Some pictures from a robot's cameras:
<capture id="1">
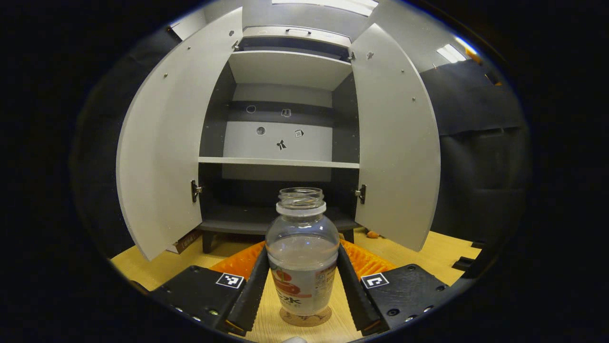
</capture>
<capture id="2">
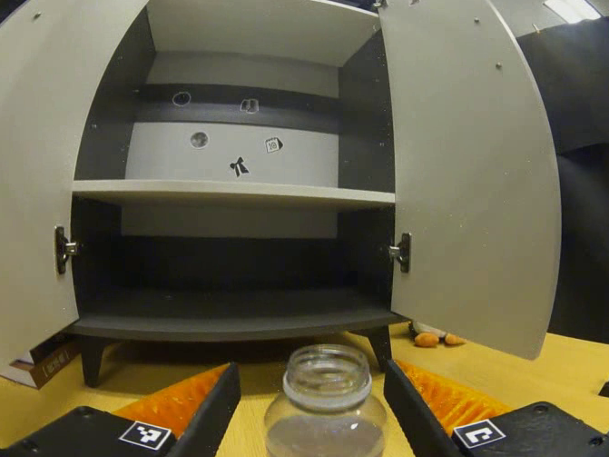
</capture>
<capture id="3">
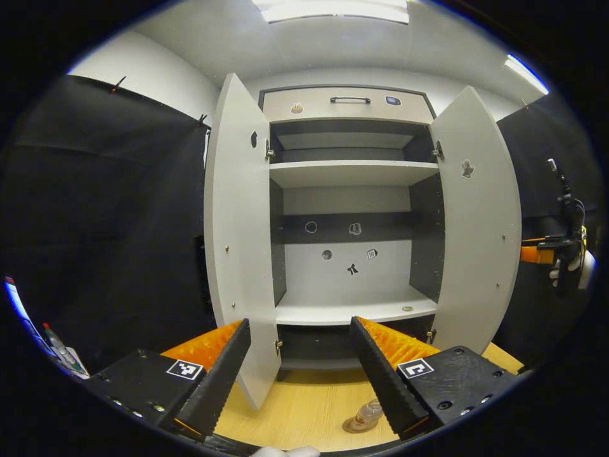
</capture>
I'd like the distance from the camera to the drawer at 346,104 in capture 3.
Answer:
45.7 cm
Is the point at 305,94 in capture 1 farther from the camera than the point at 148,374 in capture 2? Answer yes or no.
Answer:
yes
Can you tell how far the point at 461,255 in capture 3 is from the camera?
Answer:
37.1 cm
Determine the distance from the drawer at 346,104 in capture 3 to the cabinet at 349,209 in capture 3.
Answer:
40.7 cm
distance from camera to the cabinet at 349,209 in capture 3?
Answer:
72.0 cm
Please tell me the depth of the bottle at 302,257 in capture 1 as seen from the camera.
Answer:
9.0 cm
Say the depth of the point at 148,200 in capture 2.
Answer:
43.2 cm
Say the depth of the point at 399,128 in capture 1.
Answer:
28.7 cm
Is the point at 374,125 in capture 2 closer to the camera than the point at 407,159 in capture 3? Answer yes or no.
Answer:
yes
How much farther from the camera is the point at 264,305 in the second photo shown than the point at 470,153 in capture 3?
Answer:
18.2 cm
